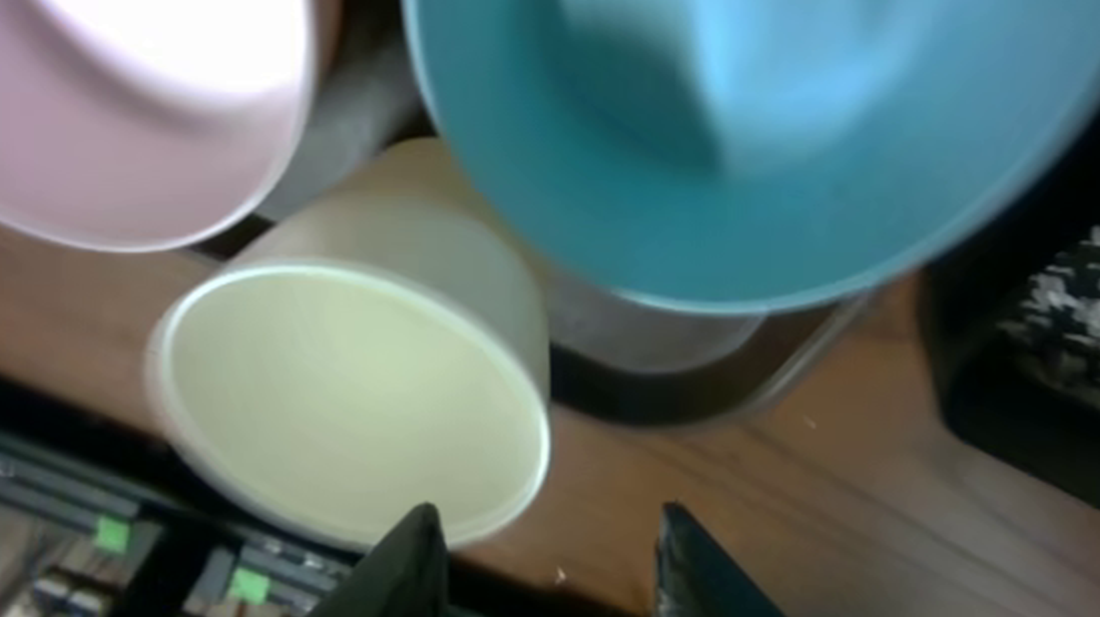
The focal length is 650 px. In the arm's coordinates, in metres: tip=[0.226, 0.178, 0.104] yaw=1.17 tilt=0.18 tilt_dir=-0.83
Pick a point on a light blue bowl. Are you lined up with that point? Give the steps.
Light blue bowl: pixel (700, 241)
Spot straight below the gripper: (555, 410)
Error right in the picture: about 0.032 m
Error up in the picture: about 0.009 m
Picture right, in the arm's axes = (cos(yaw), sin(yaw)) = (cos(1.17), sin(1.17)) = (0.390, 0.921)
Picture up, in the arm's axes = (-sin(yaw), cos(yaw)) = (-0.921, 0.390)
Move = error right * picture right + error up * picture up = 0.032 * (0.390, 0.921) + 0.009 * (-0.921, 0.390) = (0.004, 0.033) m
Target = tip + move = (0.226, 0.178) + (0.004, 0.033) = (0.230, 0.211) m
Distance to move = sqrt(0.004^2 + 0.033^2) = 0.033 m
Lined up (within 0.02 m)? 0.033 >= 0.02, so no
